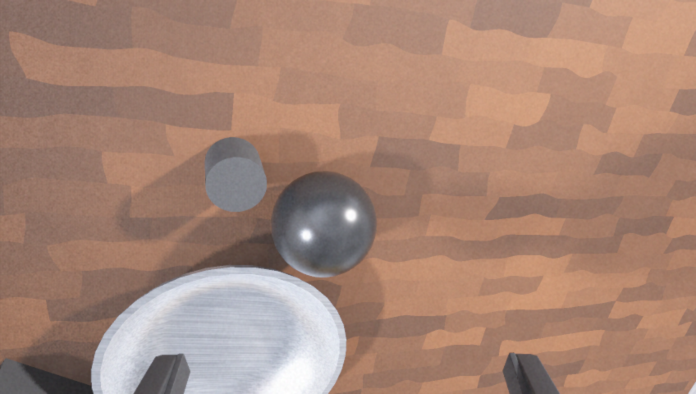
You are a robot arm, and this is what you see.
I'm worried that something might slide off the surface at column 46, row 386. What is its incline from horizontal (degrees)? 90
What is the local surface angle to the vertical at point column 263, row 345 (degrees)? 90
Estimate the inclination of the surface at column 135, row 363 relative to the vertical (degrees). 50
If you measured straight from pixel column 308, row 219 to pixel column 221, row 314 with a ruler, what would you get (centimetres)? 7.4
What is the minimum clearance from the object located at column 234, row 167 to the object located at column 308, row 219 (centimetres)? 0.6
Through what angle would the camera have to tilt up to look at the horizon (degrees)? 59
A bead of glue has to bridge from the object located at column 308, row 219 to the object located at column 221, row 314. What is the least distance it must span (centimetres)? 0.4
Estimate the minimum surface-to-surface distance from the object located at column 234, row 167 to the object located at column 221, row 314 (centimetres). 2.2
